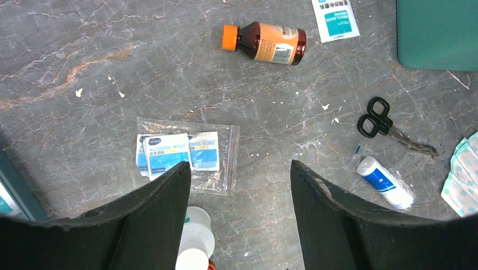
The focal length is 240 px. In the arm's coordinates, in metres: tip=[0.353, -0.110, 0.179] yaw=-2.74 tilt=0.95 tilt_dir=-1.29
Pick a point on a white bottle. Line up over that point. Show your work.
White bottle: at (194, 244)
Spot straight below the gripper: (219, 157)
Gap right in the image ~ -0.029 m
Gap up in the image ~ -0.076 m
Image right, in the arm's axes = (cos(yaw), sin(yaw)) = (cos(-2.74), sin(-2.74)) = (-0.920, -0.391)
Image up, in the arm's axes = (-sin(yaw), cos(yaw)) = (0.391, -0.920)
Move = gap right * image right + gap up * image up = -0.029 * (-0.920, -0.391) + (-0.076) * (0.391, -0.920) = (-0.003, 0.081) m
Goal = tip + move = (0.353, -0.110) + (-0.003, 0.081) = (0.350, -0.029) m
Length of the move = sqrt((-0.003)**2 + 0.081**2) = 0.081 m
Already lined up (within 0.02 m)? 0.081 >= 0.02, so no
